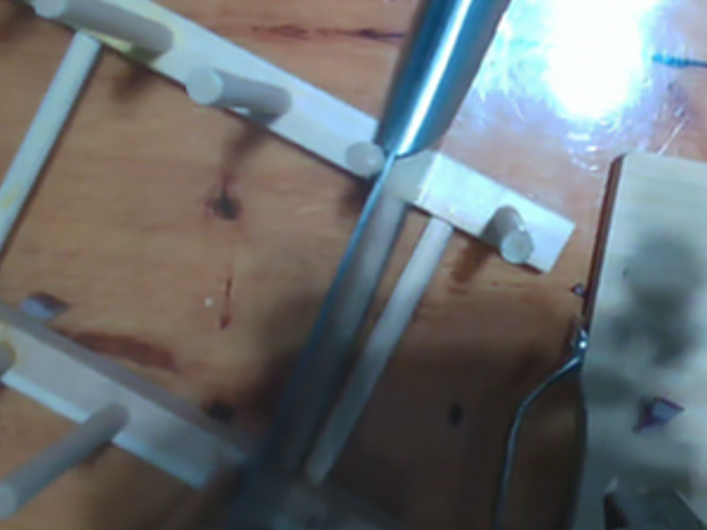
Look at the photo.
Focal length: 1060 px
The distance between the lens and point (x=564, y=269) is 37 cm.
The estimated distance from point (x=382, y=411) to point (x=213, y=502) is 7 cm.
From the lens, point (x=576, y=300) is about 37 cm away.
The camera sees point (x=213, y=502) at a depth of 37 cm.
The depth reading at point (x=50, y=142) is 37 cm.
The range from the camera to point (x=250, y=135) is 37 cm.
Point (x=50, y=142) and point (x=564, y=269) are 18 cm apart.
